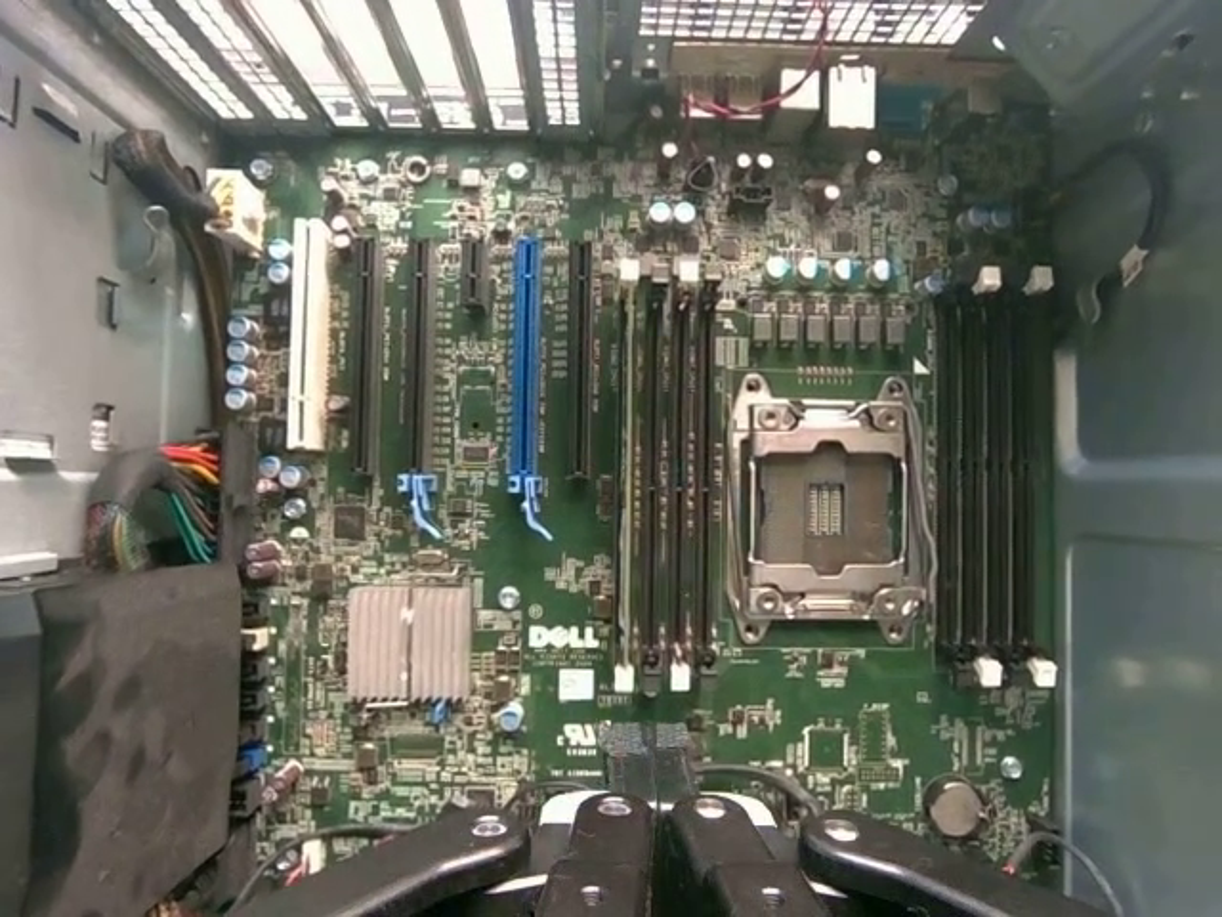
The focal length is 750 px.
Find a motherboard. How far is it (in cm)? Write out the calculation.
Pixel: (642, 430)
Opposite edges: (260, 491), (1046, 478)
Size in pixels = √((1046 - 260)² + (491 - 478)²) = 786 px
Real size ≈ 30.2 cm
Depth = focal length × real size / size in pixels = 750 × 30.2 / 786 = 28.8 cm
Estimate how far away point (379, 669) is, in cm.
27.9
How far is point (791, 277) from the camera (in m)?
0.29
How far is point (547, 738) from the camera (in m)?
0.29
